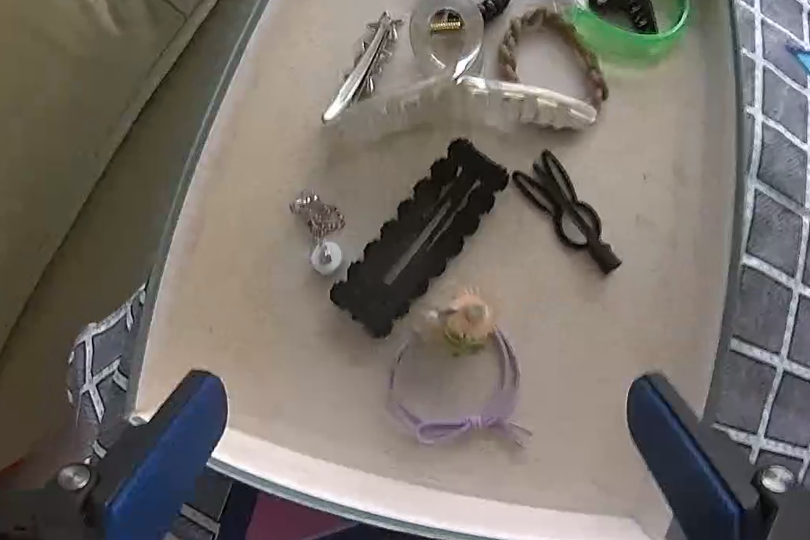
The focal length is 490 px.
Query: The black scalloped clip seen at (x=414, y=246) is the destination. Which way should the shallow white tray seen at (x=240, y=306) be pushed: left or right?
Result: Right
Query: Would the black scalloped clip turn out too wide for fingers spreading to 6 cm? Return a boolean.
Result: False
